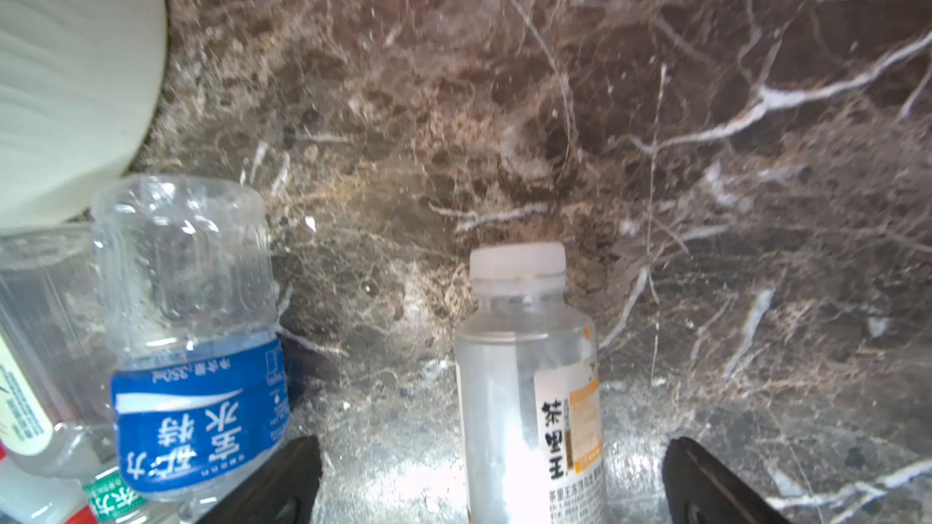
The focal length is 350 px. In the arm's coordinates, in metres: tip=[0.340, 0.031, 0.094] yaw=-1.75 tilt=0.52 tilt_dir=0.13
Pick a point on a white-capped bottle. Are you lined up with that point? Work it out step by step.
White-capped bottle: pixel (526, 347)
Going straight down, the gripper lands at: (506, 409)
Gap right in the image ≈ 0.006 m
Gap up in the image ≈ 0.020 m
Image right, in the arm's axes = (cos(yaw), sin(yaw)) = (cos(-1.75), sin(-1.75)) = (-0.178, -0.984)
Image up, in the arm's axes = (-sin(yaw), cos(yaw)) = (0.984, -0.178)
Move = gap right × image right + gap up × image up = 0.006 × (-0.178, -0.984) + 0.020 × (0.984, -0.178) = (0.019, -0.009) m
New position = tip + move = (0.340, 0.031) + (0.019, -0.009) = (0.359, 0.022) m
Distance to move = √(0.019² + (-0.009)²) = 0.021 m
Lined up (within 0.02 m)? 0.021 ≥ 0.02, so no
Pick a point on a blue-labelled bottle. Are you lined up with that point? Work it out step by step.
Blue-labelled bottle: pixel (189, 287)
Going straight down, the gripper lands at: (506, 409)
Gap right in the image ≈ -0.136 m
Gap up in the image ≈ 0.039 m
Image right, in the arm's axes = (cos(yaw), sin(yaw)) = (cos(-1.75), sin(-1.75)) = (-0.178, -0.984)
Image up, in the arm's axes = (-sin(yaw), cos(yaw)) = (0.984, -0.178)
Move = gap right × image right + gap up × image up = -0.136 × (-0.178, -0.984) + 0.039 × (0.984, -0.178) = (0.063, 0.127) m
New position = tip + move = (0.340, 0.031) + (0.063, 0.127) = (0.403, 0.158) m
Distance to move = √(0.063² + 0.127²) = 0.142 m
Lined up (within 0.02 m)? 0.142 ≥ 0.02, so no
